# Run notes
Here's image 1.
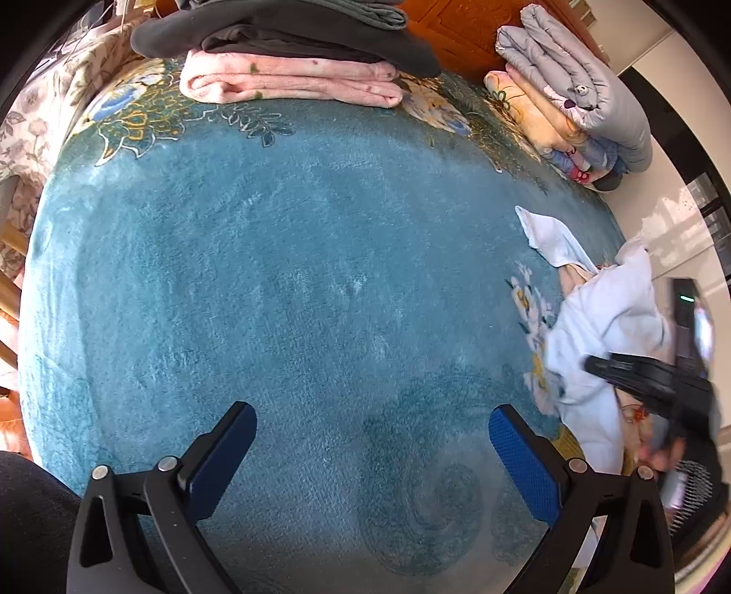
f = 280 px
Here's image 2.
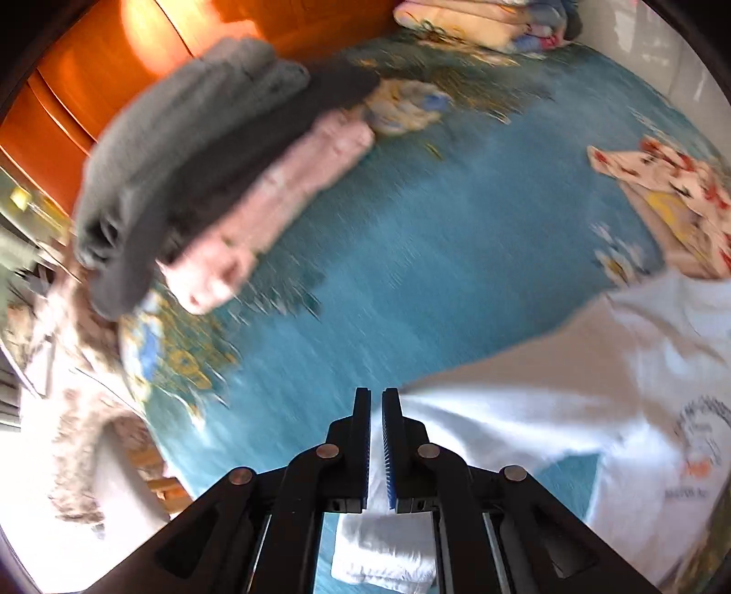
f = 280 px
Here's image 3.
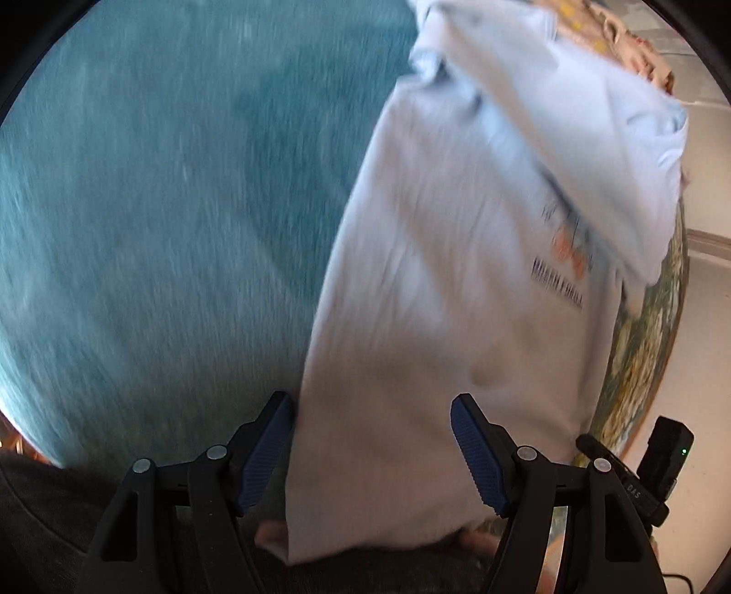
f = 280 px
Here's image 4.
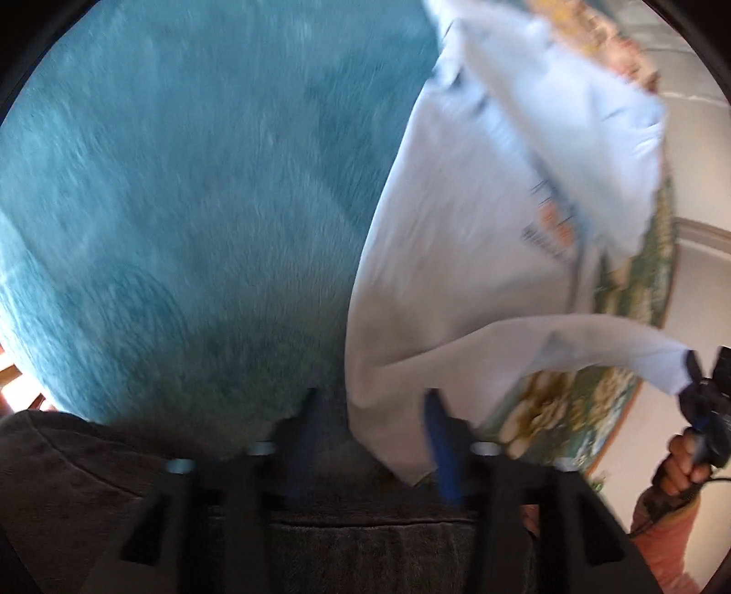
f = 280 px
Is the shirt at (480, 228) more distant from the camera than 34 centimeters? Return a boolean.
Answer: false
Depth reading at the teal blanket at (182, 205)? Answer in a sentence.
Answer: Its depth is about 10.1 centimeters.
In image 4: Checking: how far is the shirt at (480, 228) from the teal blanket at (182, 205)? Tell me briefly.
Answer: About 17.6 centimeters, straight-line.
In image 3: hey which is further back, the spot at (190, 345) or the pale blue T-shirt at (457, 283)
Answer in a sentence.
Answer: The pale blue T-shirt at (457, 283) is the farther one.
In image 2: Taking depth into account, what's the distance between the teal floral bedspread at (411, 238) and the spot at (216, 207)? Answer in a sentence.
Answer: The distance is about 19.4 centimeters.
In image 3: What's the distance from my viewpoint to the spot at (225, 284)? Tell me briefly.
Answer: Approximately 10.2 centimeters.
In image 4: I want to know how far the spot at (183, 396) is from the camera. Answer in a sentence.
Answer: It's roughly 12.4 centimeters from the lens.
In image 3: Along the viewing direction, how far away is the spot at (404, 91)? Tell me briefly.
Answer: About 10.7 centimeters.
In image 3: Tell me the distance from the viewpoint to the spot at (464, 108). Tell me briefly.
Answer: Estimated at 11.8 centimeters.
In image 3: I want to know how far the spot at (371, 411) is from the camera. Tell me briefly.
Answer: About 13.0 centimeters.
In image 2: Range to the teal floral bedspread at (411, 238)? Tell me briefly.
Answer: Estimated at 25.9 centimeters.
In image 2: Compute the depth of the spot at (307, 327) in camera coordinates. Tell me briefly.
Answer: 24.6 centimeters from the camera.
